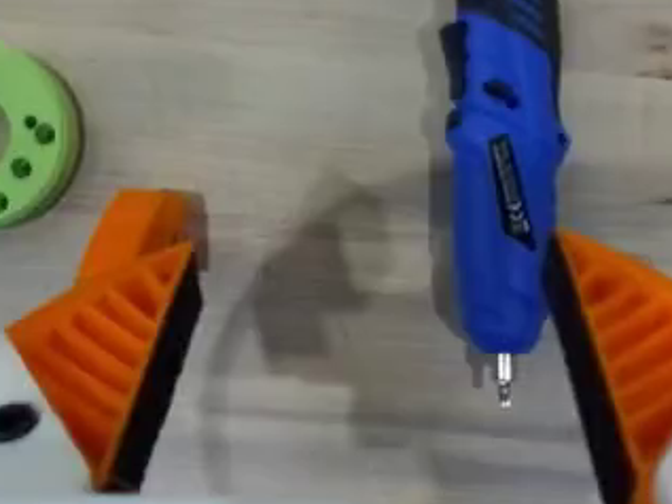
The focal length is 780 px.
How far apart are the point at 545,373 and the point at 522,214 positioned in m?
0.091

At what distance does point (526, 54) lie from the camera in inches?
13.27

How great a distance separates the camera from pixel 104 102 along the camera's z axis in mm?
380

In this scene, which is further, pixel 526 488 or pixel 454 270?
pixel 526 488

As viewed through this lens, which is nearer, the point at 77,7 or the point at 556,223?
the point at 556,223

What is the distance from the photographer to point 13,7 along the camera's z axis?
1.247 ft

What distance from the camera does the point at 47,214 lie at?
0.382m

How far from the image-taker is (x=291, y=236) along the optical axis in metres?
0.379

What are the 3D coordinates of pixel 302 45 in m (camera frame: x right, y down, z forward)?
(-0.017, -0.102, 0.377)

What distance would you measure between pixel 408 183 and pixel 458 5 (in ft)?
0.285

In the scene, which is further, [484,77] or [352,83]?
[352,83]

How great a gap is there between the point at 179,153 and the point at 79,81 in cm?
6.1

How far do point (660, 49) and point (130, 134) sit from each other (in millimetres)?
263

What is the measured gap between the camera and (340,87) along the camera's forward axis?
0.377 meters

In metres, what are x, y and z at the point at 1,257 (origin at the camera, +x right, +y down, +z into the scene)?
(-0.163, 0.002, 0.383)

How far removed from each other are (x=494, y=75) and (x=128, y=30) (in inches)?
7.08

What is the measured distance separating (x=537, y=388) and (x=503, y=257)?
0.270ft

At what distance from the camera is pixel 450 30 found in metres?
0.352

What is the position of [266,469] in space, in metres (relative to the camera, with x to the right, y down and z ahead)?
(-0.034, 0.105, 0.382)

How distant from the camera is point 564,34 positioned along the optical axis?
0.374 m

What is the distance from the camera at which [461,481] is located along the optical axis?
1.247 feet
